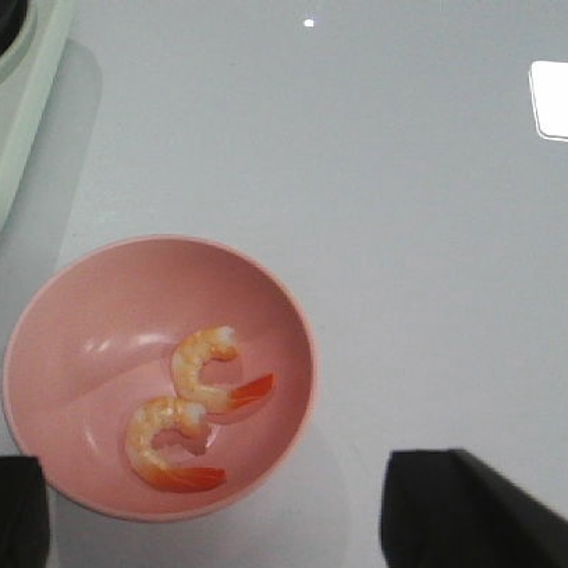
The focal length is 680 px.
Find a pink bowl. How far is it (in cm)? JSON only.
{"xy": [91, 344], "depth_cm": 33.7}
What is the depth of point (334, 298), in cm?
37.8
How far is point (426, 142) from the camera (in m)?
0.435
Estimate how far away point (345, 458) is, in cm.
33.3
